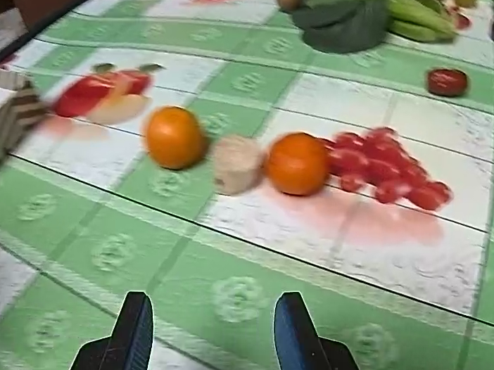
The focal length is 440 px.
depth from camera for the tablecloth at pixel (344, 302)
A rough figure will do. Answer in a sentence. The z-distance from the camera to the tablecloth is 170 mm.
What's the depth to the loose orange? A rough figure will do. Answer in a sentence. From the lens, the loose orange is about 227 mm away.
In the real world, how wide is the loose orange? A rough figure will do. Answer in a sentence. The span of the loose orange from edge to edge is 33 mm.
